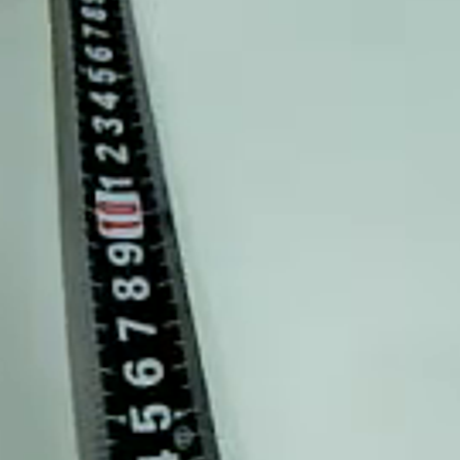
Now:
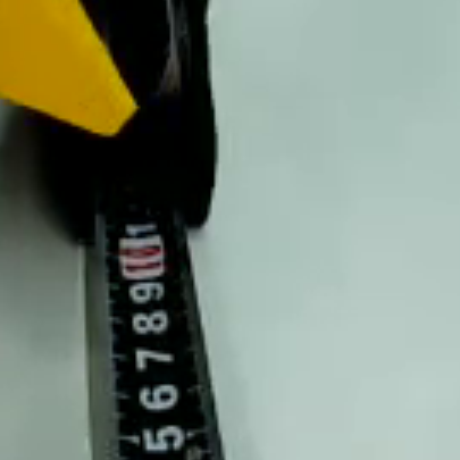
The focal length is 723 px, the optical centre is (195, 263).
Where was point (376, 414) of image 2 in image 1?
[257, 27]
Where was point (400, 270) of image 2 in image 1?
out of view
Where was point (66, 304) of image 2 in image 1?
out of view
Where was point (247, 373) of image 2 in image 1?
[163, 7]
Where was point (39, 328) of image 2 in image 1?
out of view
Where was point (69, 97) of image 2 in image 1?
out of view
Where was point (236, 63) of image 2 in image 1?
out of view
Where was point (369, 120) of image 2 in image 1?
out of view
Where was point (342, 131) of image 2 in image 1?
out of view
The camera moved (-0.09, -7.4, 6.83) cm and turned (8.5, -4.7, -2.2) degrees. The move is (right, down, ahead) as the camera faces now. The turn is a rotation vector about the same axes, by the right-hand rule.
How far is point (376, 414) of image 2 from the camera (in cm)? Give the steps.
Same point in image 1: (257, 27)
Lens distortion: too large to triangulate
Estimated depth ≈ 15.6 cm
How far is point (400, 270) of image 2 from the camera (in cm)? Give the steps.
Same point in image 1: out of view, so can't triangulate
Estimated depth ≈ 18.3 cm
